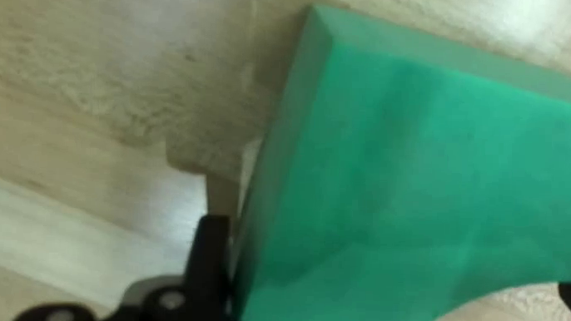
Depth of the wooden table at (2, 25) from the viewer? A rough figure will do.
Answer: 14cm
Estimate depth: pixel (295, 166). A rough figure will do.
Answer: 12cm
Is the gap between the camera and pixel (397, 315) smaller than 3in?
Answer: no
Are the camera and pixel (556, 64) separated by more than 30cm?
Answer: no
